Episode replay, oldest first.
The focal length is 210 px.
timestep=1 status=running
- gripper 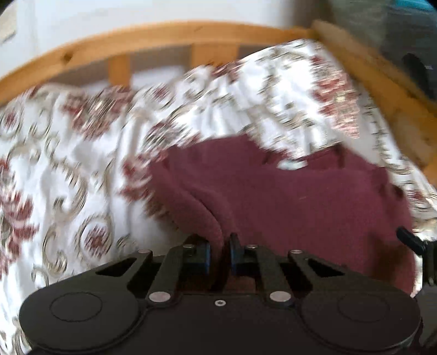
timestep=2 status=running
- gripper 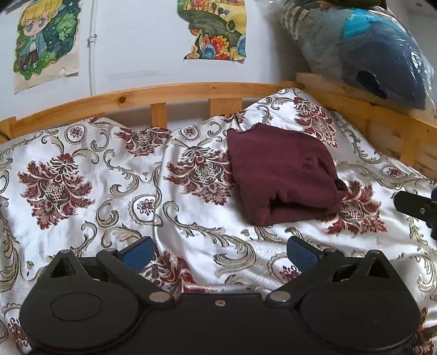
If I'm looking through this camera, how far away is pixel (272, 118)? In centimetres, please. Roughly 56.2 cm
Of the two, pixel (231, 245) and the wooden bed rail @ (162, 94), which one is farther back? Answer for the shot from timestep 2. The wooden bed rail @ (162, 94)
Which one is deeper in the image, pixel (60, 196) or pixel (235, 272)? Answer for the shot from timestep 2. Pixel (60, 196)
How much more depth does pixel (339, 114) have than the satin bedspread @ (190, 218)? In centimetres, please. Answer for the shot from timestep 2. Roughly 24.1 cm
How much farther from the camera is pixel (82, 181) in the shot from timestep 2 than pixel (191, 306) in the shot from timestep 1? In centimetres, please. 29.9 cm
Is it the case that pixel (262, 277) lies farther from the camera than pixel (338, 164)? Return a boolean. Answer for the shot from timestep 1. False
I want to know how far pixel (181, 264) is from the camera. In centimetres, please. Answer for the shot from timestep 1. Roughly 8.4 cm
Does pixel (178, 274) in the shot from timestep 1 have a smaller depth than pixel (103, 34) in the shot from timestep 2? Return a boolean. True
